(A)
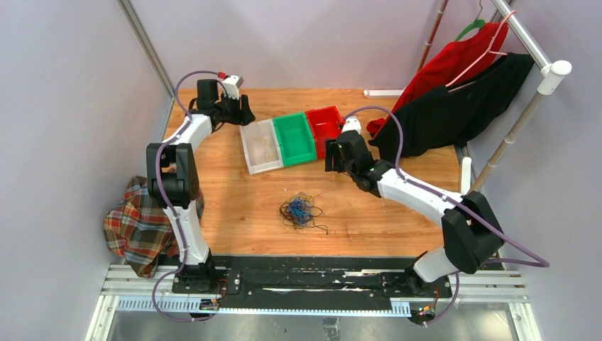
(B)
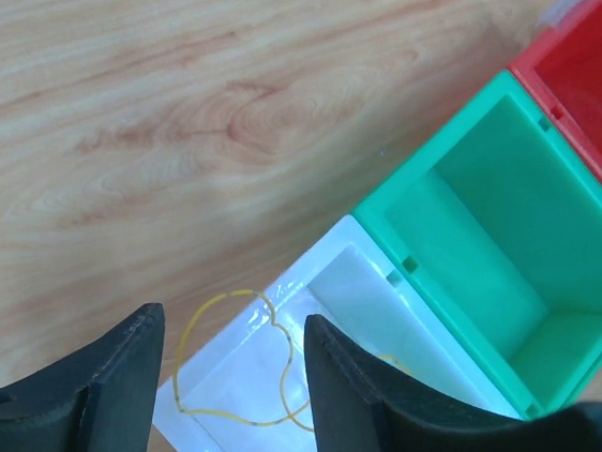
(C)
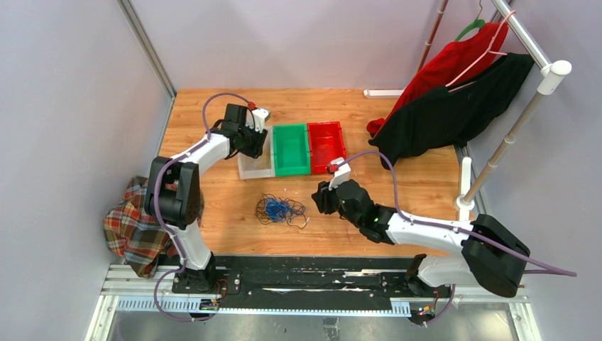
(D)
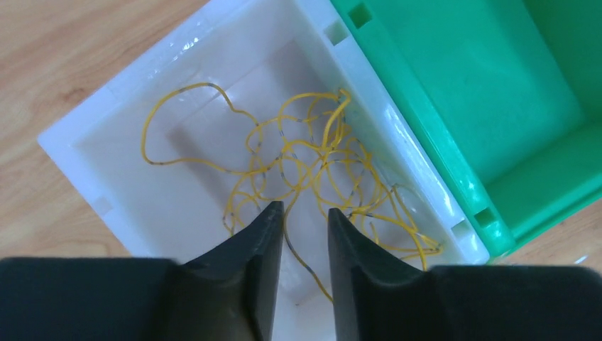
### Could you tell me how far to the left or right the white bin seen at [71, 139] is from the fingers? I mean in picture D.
8.9 cm left

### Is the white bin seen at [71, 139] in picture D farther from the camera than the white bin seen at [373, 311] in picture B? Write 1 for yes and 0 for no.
0

